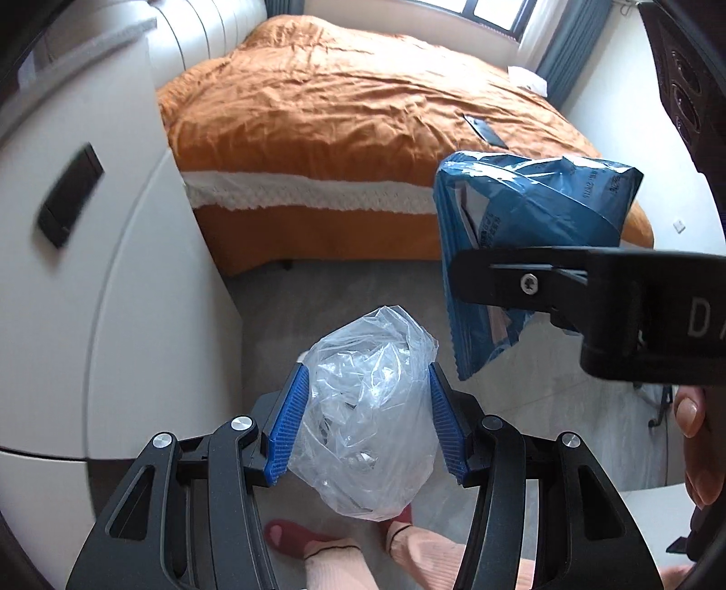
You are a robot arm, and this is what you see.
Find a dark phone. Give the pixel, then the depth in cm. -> (486, 130), 60.5cm
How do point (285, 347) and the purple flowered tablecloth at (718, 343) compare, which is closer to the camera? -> I can't see the purple flowered tablecloth here.
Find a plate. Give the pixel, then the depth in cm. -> This image doesn't seem to have a plate in it.
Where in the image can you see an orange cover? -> (354, 105)
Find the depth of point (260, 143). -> It's 42.4cm away.
